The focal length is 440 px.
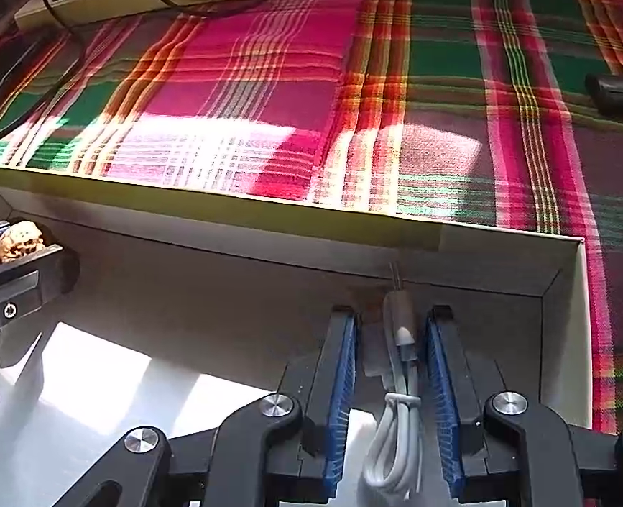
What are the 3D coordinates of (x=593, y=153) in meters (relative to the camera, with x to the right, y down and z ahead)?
(0.118, -0.041, 0.155)

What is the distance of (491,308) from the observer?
12.8 cm

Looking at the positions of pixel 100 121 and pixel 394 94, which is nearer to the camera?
pixel 394 94

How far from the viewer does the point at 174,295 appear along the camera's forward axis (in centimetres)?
14.9

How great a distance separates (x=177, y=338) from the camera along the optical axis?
141 mm

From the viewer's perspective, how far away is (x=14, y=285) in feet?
0.412

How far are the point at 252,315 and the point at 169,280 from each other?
3.5cm

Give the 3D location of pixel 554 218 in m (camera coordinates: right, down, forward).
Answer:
(0.087, -0.011, 0.142)

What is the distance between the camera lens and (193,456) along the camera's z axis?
74 mm

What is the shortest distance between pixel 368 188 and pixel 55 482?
0.161m

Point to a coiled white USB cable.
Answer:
[399,417]

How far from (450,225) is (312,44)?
0.509 feet

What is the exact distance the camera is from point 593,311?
12.3 centimetres

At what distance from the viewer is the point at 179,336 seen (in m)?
0.141

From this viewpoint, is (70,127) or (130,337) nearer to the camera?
(130,337)

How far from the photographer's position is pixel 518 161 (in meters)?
0.159

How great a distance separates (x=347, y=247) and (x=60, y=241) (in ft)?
0.418

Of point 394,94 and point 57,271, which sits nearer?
point 57,271

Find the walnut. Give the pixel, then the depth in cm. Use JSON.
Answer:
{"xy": [17, 239], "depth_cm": 14.2}
